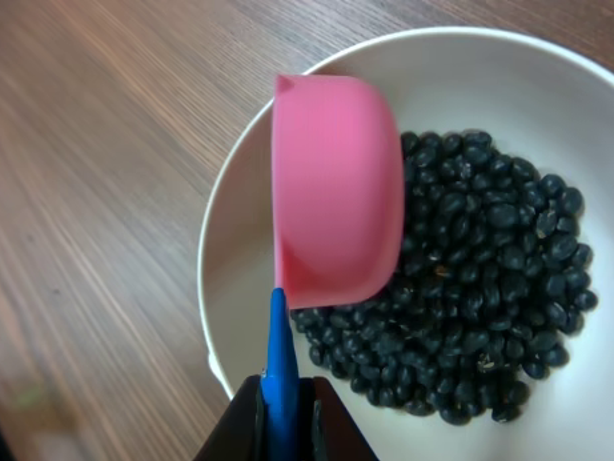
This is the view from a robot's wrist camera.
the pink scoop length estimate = 63 mm
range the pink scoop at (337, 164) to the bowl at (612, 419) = 125 mm
